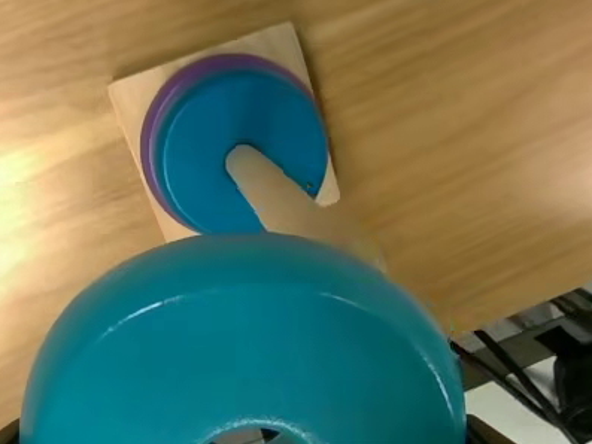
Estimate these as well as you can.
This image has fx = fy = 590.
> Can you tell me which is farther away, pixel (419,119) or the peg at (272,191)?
Pixel (419,119) is more distant.
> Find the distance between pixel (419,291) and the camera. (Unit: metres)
Estimated at 0.327 metres.
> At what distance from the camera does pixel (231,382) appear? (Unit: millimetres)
Looks like 70 millimetres.
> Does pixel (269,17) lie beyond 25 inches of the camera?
Nope.
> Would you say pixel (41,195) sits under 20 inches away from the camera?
Yep.
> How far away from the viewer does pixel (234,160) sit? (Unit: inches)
Maybe 8.8 inches.
